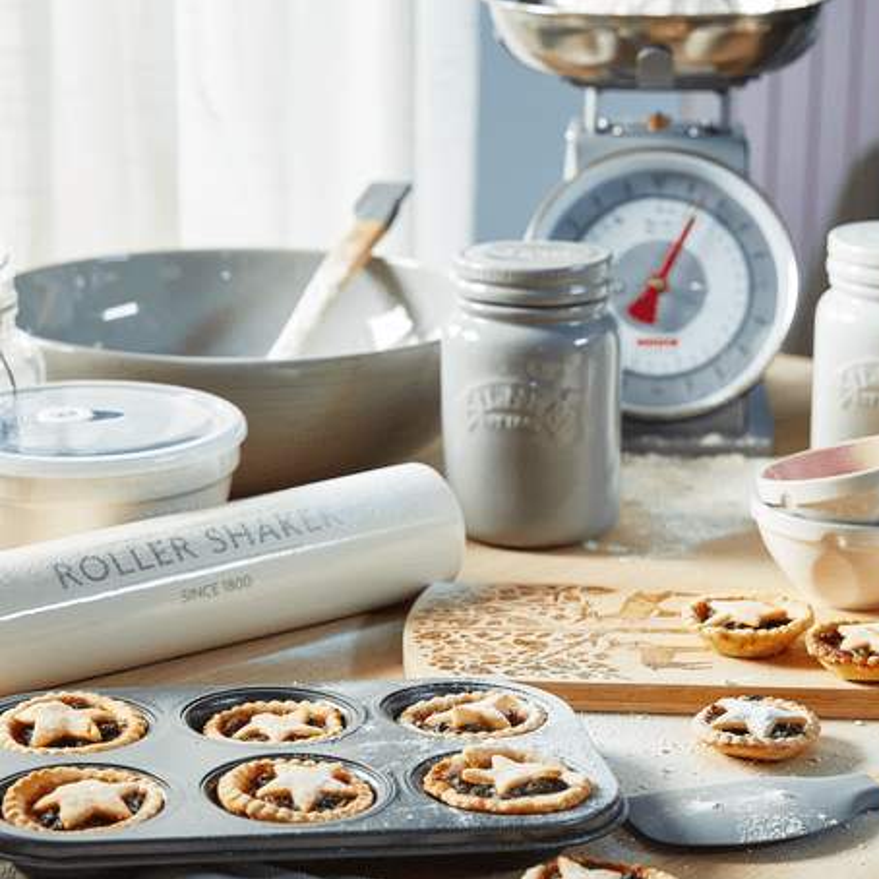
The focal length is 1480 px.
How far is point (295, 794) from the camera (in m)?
0.81
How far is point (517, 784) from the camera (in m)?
0.83
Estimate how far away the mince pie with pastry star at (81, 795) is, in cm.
78.9
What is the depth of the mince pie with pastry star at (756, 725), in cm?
95.7
